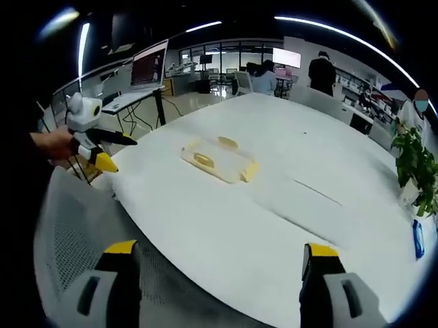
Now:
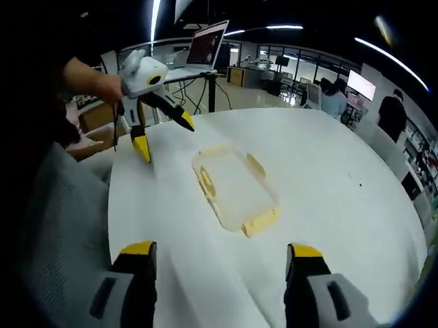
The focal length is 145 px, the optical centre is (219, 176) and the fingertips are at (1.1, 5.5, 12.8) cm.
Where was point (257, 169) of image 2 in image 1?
[230, 145]
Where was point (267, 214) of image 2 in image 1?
[250, 165]
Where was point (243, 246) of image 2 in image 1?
[248, 188]
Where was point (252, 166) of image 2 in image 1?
[225, 144]
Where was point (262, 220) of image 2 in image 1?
[250, 169]
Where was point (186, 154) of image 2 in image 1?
[172, 153]
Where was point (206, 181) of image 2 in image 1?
[203, 159]
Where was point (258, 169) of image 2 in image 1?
[230, 144]
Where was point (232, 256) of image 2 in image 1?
[245, 195]
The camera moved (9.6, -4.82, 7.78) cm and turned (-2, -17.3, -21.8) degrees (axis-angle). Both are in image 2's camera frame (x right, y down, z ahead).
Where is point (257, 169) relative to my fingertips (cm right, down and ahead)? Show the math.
In image 1: (230, 145)
Lens distortion: small
Corrected for the turn = (230, 145) rotated by (2, 17.3, 21.8) degrees = (289, 153)
Shift in x = 289 - 257 = 32 px
Pixels from centre = 289 - 219 = 70 px
Depth = (focal length * move right - pixels from centre * move ahead) / shift = (145 * 9.6 - 70 * 7.78) / 32 = (1392 - 544.6) / 32 = 847.4 / 32 = 26.5 cm
Right of the camera ~ 7.1 cm
Down from the camera ~ -1.2 cm
From the fingertips = (right, down, depth) - fingertips = (7.1, -1.2, 26.5) - (1.1, 5.5, 12.8) = (6.0, -6.7, 13.7) cm
Would closing now pinch that exact spot? no
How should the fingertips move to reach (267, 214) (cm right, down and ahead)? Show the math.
In image 1: (250, 165)
Lens distortion: small
Corrected for the turn = (250, 165) rotated by (2, 17.3, 21.8) degrees = (303, 181)
Shift in x = 303 - 267 = 36 px
Pixels from centre = 303 - 219 = 84 px
Depth = (focal length * move right - pixels from centre * move ahead) / shift = (145 * 9.6 - 84 * 7.78) / 36 = (1392 - 653.52) / 36 = 738.48 / 36 = 20.5 cm
Right of the camera ~ 7.1 cm
Down from the camera ~ 5.7 cm
From the fingertips = (right, down, depth) - fingertips = (7.1, 5.7, 20.5) - (1.1, 5.5, 12.8) = (6.0, 0.2, 7.7) cm
Would closing now pinch that exact spot? no
